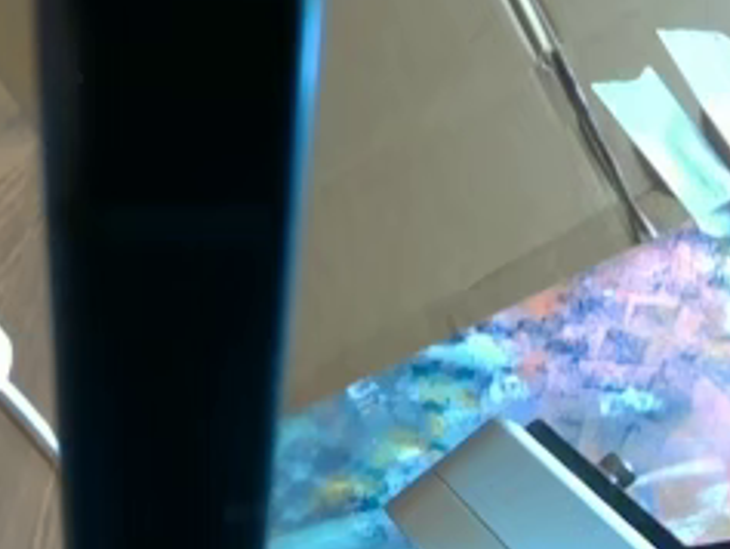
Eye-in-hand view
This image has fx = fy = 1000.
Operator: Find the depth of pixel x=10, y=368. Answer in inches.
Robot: 26.2 inches.
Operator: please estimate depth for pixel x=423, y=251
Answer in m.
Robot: 1.033 metres.
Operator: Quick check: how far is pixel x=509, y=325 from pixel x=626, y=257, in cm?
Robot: 13.3 centimetres.
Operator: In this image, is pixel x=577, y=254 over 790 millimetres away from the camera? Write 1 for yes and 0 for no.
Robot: 1
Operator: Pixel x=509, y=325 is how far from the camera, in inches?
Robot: 43.4 inches.
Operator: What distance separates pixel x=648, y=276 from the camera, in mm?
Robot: 1096 millimetres.
